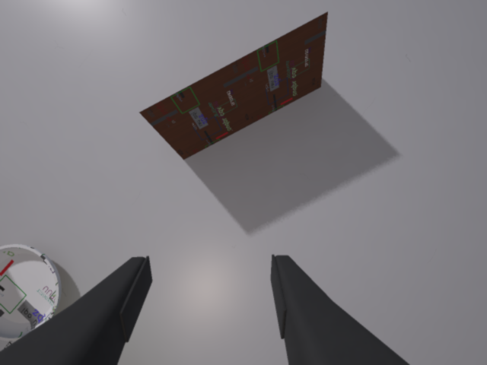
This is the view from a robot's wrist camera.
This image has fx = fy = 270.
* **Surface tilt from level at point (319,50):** 70 deg
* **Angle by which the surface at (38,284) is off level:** 0 deg
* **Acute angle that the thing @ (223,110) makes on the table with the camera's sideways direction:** 28 deg
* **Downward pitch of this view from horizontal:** 86 deg
